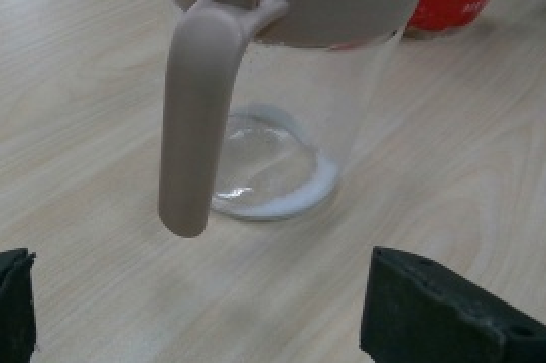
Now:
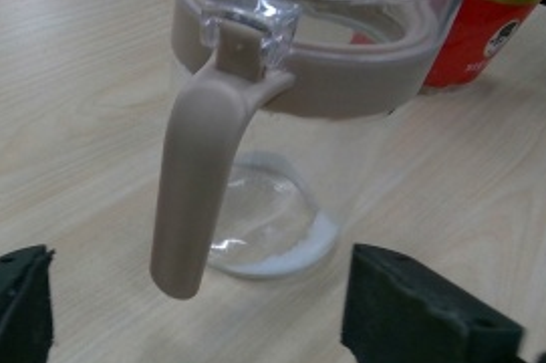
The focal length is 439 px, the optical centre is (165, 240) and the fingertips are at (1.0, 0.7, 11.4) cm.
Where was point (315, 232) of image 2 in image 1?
[316, 174]
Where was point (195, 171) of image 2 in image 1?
[197, 103]
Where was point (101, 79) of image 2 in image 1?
[98, 43]
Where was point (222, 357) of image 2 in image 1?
[232, 293]
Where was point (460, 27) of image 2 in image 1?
out of view
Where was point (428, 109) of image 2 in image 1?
[426, 54]
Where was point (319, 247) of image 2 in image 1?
[321, 186]
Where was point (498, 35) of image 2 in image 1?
out of view
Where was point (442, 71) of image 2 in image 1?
[438, 12]
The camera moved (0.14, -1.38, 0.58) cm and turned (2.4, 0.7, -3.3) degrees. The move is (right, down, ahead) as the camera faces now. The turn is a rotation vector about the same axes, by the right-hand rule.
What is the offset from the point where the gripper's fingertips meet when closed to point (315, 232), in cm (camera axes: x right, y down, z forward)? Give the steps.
Same point in image 1: (316, 174)
Lens distortion: small
With the camera's turn undone = (316, 174) rotated by (-2.4, -0.7, 3.3) degrees = (312, 201)
Parallax in y = 201 - 232 = -31 px
Pixels from centre = 201 - 240 = -39 px
Depth = (focal length * move down - pixels from centre * move ahead) / parallax = (439 * (-1.38) - (-39) * 0.58) / (-31) = (-605.82 - (-22.62)) / (-31) = -583.2 / (-31) = 18.8 cm
Right of the camera = (x - centre x) * depth / focal length = (315 - 165) * 18.8 / 439 = 6.4 cm
Down from the camera = (y - centre y) * depth / focal length = (232 - 240) * 18.8 / 439 = -0.3 cm
Offset = (right, down, depth) - fingertips = (6.4, -0.3, 18.8) - (1.0, 0.7, 11.4) = (5.4, -1.0, 7.4) cm
Between the fingers? no
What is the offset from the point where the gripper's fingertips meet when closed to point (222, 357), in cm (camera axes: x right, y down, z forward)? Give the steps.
Same point in image 1: (232, 293)
Lens distortion: small
With the camera's turn undone = (232, 293) rotated by (-2.4, -0.7, 3.3) degrees = (223, 315)
Parallax in y = 315 - 357 = -42 px
Pixels from centre = 315 - 240 = 75 px
Depth = (focal length * move down - pixels from centre * move ahead) / parallax = (439 * (-1.38) - 75 * 0.58) / (-42) = (-605.82 - 43.5) / (-42) = -649.32 / (-42) = 15.5 cm
Right of the camera = (x - centre x) * depth / focal length = (222 - 165) * 15.5 / 439 = 2.0 cm
Down from the camera = (y - centre y) * depth / focal length = (357 - 240) * 15.5 / 439 = 4.1 cm
Offset = (right, down, depth) - fingertips = (2.0, 4.1, 15.5) - (1.0, 0.7, 11.4) = (1.0, 3.4, 4.1) cm
Between the fingers? no
